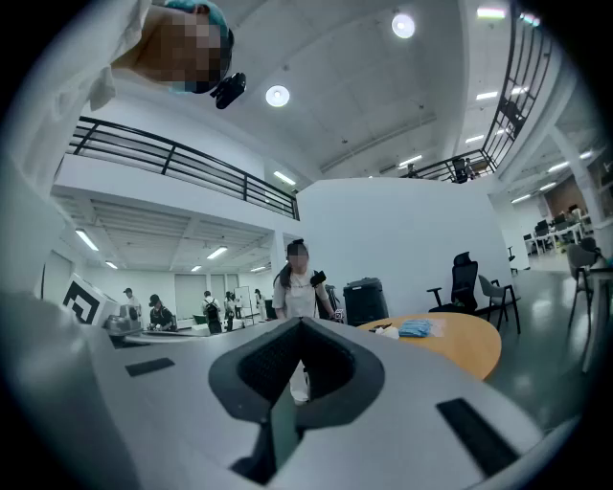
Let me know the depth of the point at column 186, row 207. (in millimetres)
1588 mm
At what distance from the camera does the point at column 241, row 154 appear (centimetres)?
281.7 cm
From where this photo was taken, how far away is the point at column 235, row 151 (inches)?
105.4 in
